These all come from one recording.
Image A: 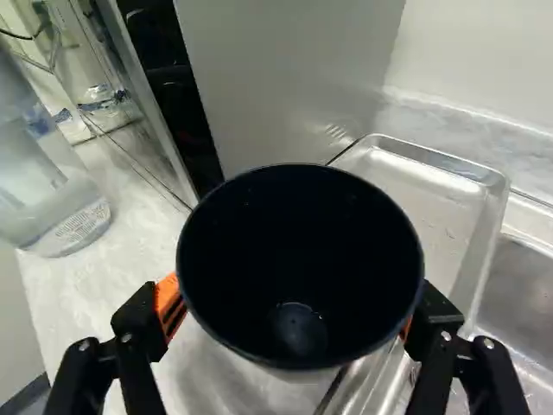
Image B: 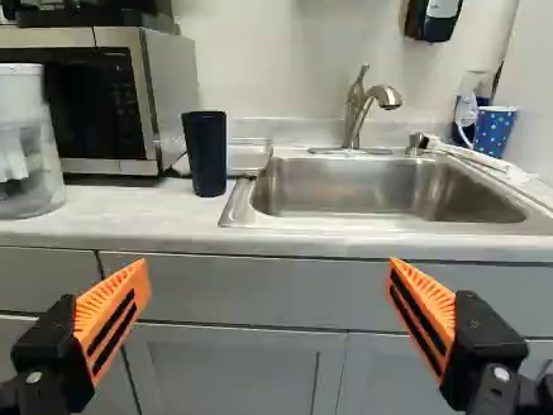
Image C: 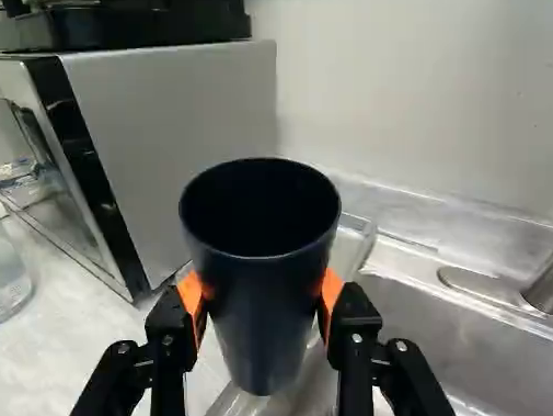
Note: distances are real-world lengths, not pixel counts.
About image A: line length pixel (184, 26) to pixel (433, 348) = 8.3 inches
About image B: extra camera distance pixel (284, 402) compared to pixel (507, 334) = 19.7 inches
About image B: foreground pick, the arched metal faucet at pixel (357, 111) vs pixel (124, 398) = pixel (124, 398)
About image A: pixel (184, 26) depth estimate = 4.3 inches
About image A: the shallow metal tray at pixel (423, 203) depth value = 12.2 inches
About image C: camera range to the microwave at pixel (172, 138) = 12.8 inches
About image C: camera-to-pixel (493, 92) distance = 15.7 inches
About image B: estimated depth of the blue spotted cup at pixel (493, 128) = 33.1 inches
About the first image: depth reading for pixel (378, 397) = 6.6 inches
